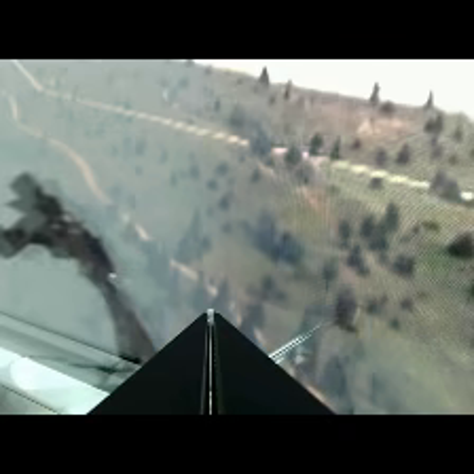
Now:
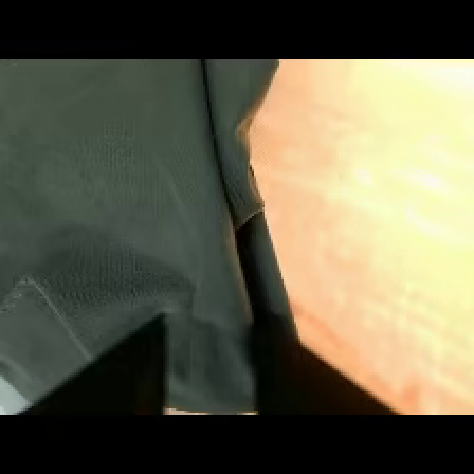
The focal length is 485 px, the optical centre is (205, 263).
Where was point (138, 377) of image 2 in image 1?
on the gripper
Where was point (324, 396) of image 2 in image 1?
on the gripper
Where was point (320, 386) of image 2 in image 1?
on the gripper
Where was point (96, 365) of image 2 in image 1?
on the gripper
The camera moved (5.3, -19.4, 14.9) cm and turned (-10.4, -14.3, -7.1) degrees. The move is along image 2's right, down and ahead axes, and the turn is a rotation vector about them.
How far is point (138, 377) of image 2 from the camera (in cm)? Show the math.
In image 1: it moves with the camera, so can't triangulate
Depth ≈ 14.3 cm
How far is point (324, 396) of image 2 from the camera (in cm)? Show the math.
In image 1: it moves with the camera, so can't triangulate
Depth ≈ 12.9 cm
